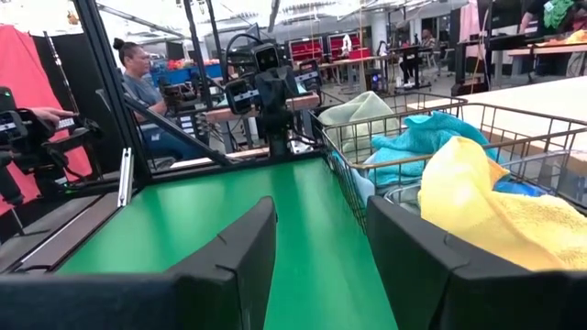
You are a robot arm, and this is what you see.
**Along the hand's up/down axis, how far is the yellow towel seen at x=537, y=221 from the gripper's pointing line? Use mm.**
80mm down

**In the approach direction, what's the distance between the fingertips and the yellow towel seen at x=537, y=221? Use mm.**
128mm

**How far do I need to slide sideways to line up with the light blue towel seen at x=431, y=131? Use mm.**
193mm right

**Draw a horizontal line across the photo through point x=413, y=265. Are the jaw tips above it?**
yes

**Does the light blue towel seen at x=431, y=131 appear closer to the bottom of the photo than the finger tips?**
no

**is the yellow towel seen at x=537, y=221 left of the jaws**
no

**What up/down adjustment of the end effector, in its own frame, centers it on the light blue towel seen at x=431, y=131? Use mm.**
50mm down

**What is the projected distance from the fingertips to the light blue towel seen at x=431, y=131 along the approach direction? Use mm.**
329mm

